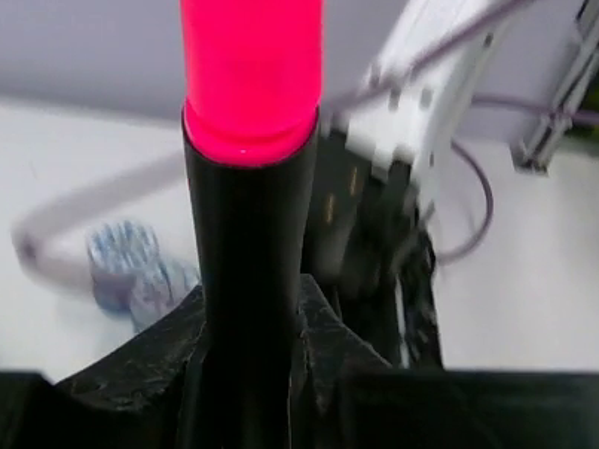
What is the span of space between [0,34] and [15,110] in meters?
0.10

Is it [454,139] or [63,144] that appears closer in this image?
[63,144]

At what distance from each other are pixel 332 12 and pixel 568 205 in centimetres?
40.2

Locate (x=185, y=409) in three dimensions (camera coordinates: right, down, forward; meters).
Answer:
(-0.015, 0.024, 0.076)

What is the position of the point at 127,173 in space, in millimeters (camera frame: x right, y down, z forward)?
(-209, -62, 702)

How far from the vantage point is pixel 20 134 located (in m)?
0.72

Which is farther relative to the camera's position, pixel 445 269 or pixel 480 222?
pixel 480 222

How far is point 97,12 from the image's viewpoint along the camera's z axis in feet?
2.37

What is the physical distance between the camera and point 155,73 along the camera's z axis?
0.78m

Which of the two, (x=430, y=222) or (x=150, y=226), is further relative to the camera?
(x=430, y=222)

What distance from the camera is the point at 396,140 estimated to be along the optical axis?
366 millimetres

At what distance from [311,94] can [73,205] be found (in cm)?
63.7

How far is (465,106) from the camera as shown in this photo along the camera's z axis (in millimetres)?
469

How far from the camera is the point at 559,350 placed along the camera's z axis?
2.028 feet

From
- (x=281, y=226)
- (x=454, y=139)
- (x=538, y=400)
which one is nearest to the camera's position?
(x=538, y=400)

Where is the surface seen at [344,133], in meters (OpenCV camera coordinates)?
(0.028, -0.058, 0.371)

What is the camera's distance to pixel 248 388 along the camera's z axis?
10.0 centimetres

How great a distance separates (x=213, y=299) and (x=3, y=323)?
0.52 metres

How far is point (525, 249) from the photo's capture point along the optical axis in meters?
0.71

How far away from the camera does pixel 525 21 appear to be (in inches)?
27.85

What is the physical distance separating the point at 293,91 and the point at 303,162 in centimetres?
1.1

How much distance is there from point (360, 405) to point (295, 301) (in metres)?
0.06

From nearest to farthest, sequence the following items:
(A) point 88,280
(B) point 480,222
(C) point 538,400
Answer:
1. (C) point 538,400
2. (A) point 88,280
3. (B) point 480,222
